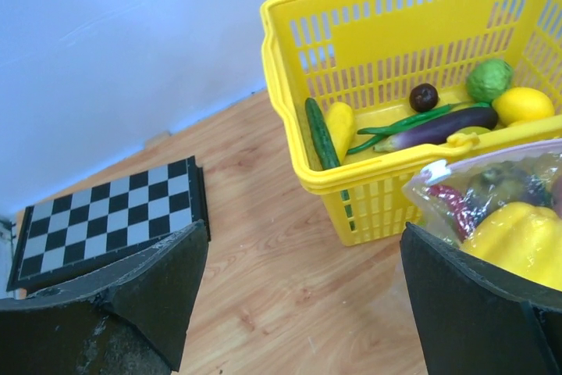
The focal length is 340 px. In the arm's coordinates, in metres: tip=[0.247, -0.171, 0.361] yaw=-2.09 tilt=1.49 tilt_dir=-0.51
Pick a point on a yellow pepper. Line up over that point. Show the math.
Yellow pepper: pixel (523, 240)
Spot straight below the gripper: (350, 355)
Offset right in the picture: about 0.140 m
Offset up in the picture: about 0.036 m
Picture right, in the arm's axes = (cos(yaw), sin(yaw)) = (cos(-2.09), sin(-2.09)) = (-0.496, -0.868)
Picture up, in the arm's axes = (-sin(yaw), cos(yaw)) = (0.868, -0.496)
Move = offset right * picture right + offset up * picture up = 0.140 * (-0.496, -0.868) + 0.036 * (0.868, -0.496) = (-0.038, -0.139) m
New position = tip + move = (0.247, -0.171) + (-0.038, -0.139) = (0.209, -0.310) m
Length of the move = sqrt((-0.038)^2 + (-0.139)^2) = 0.144 m
Lined up before the move (within 0.02 m)? 0.144 >= 0.02, so no
